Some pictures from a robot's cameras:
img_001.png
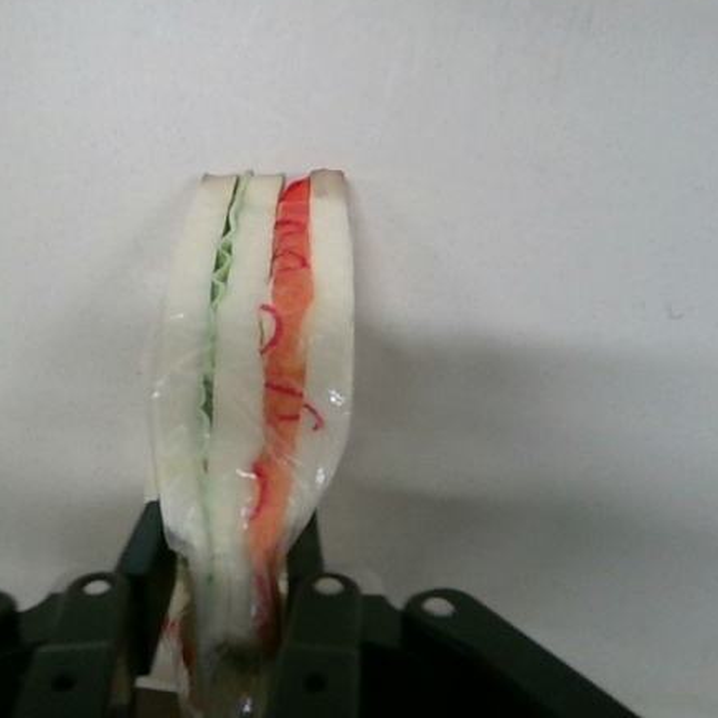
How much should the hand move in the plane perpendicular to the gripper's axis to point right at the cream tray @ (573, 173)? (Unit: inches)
right by 4.2 inches, up by 3.7 inches
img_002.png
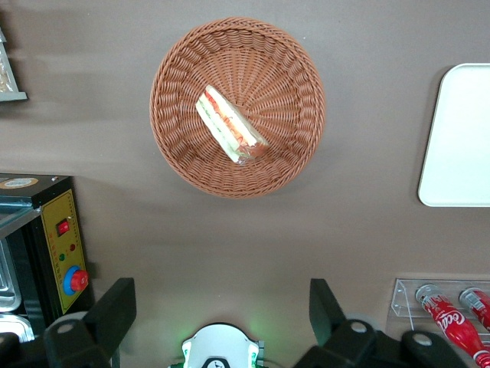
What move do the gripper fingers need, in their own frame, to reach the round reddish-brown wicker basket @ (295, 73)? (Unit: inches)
right by 3.7 inches, up by 7.3 inches, forward by 14.5 inches
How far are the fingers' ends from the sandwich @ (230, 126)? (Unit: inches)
about 13.0 inches
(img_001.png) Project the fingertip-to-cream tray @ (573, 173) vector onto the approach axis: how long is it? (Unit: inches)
about 2.2 inches
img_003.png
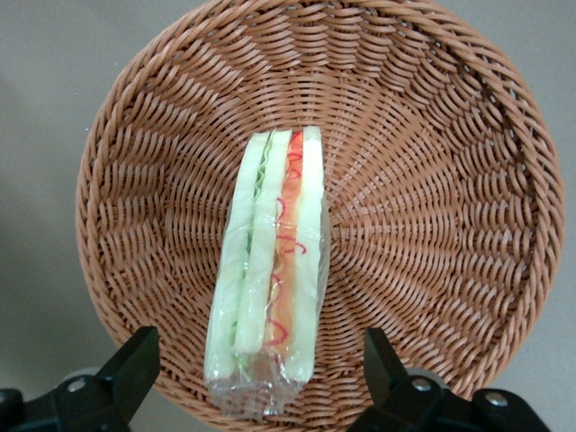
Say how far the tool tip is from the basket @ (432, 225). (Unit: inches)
about 5.7 inches
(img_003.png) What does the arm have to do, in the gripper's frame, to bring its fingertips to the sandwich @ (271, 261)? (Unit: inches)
right by 0.1 inches, up by 1.3 inches, forward by 0.2 inches
